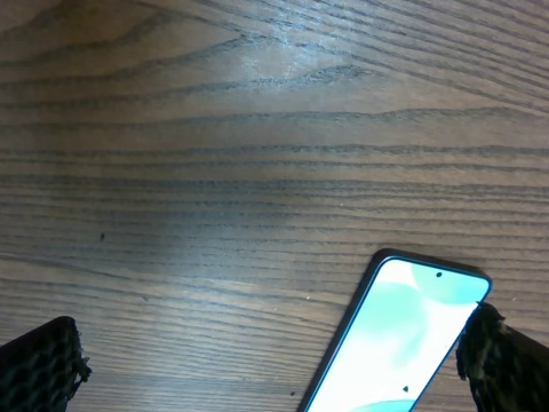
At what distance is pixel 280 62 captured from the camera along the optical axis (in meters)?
0.159

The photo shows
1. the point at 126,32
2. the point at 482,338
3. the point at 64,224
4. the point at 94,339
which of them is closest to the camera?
the point at 482,338

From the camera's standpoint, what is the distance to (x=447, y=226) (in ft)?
0.681

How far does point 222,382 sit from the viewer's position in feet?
0.752

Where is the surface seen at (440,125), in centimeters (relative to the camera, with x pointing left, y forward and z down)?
(-8.1, 18.3, -3.9)

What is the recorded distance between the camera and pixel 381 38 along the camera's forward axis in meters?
0.161

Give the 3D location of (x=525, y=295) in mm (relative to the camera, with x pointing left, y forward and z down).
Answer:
(-160, 241, 57)

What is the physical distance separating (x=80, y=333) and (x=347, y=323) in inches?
5.89

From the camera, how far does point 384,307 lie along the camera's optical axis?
0.703ft

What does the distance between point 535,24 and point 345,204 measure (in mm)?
116

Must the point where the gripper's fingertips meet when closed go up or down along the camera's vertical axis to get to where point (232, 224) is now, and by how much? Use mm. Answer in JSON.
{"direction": "up", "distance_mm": 25}

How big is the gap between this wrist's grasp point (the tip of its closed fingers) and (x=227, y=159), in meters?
0.096

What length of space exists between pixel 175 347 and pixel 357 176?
5.50 inches

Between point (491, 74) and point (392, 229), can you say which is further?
point (392, 229)

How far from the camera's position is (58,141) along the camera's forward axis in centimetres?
15.6

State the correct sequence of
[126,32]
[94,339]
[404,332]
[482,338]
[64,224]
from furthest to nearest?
[404,332] → [94,339] → [64,224] → [126,32] → [482,338]

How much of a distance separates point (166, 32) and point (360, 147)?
0.100 metres

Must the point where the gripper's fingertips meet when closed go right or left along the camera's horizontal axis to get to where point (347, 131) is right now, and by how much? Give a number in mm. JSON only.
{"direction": "right", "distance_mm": 39}

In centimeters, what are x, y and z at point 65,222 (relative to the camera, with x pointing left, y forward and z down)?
(9.8, 17.1, 0.8)

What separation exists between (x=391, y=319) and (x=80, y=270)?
0.173 meters

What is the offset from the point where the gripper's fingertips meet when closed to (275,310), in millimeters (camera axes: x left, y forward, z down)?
(-5, 117, 26)

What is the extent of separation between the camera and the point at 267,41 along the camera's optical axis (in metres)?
0.154

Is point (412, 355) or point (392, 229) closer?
point (392, 229)

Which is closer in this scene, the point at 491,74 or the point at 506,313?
the point at 491,74

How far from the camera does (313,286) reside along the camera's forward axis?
8.26 inches

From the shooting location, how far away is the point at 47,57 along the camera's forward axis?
143 mm

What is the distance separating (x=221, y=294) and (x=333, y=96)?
0.117 m
